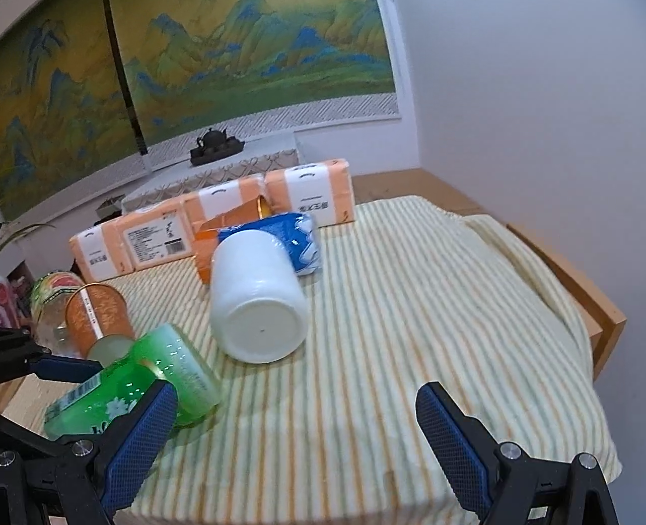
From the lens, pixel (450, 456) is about eight centimetres away.
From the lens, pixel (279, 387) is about twenty-one centimetres away.
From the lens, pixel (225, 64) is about one hundred forty centimetres away.
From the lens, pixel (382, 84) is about one hundred fifty-five centimetres away.
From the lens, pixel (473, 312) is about twenty-four centimetres away.
